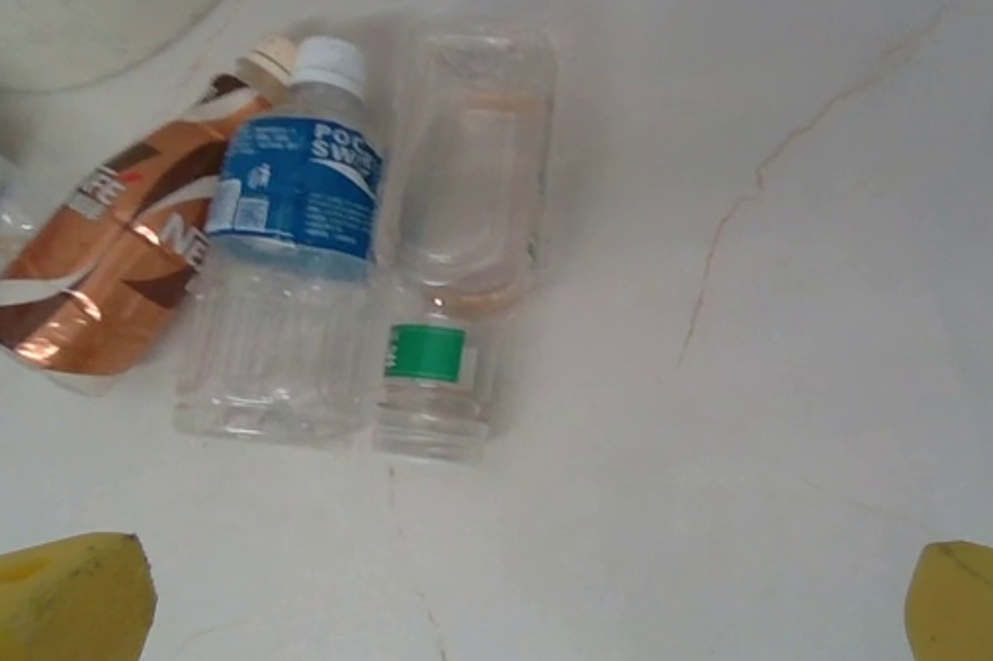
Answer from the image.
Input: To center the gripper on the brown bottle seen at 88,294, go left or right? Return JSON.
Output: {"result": "left"}
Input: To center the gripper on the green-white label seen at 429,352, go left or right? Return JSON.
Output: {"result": "left"}
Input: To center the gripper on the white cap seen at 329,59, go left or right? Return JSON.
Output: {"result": "left"}
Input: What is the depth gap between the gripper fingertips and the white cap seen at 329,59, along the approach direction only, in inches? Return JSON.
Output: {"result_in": 9.5}
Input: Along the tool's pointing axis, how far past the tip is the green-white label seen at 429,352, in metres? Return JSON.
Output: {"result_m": 0.162}
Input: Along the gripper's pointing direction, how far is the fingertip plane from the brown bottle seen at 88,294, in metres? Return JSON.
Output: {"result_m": 0.181}
